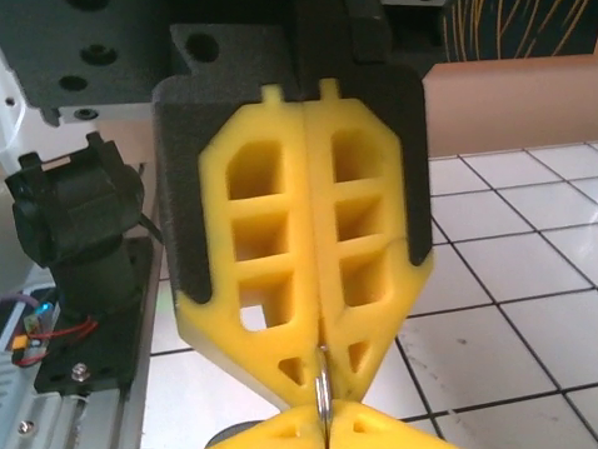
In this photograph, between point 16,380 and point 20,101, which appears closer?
point 20,101

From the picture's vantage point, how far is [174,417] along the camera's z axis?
34.3 cm

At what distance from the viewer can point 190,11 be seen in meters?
0.093

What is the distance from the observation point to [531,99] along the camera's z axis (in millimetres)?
752

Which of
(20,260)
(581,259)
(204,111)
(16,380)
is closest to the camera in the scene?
(204,111)

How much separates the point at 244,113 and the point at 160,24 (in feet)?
0.086

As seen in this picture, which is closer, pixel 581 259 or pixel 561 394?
pixel 561 394

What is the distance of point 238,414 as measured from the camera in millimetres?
343

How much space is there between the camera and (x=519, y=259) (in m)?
0.483

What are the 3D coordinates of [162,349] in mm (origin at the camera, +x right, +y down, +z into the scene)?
(-111, 102, 400)

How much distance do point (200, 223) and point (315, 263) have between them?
0.073 ft

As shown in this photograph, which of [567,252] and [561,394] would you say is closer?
[561,394]

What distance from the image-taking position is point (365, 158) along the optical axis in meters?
0.098

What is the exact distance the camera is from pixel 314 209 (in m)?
0.091

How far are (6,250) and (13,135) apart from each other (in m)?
0.240

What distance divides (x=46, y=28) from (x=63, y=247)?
0.977 ft

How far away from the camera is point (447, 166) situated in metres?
0.668

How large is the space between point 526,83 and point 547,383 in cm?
53.3

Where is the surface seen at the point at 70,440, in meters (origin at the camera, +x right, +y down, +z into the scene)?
(-0.155, 0.147, 0.331)

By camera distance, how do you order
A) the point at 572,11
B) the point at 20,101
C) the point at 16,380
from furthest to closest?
the point at 572,11 > the point at 16,380 > the point at 20,101

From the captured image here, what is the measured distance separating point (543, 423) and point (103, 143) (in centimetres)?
37.5

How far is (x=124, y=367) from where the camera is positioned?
374mm

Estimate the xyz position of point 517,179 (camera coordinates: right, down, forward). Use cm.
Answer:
(28.2, -5.8, 63.1)
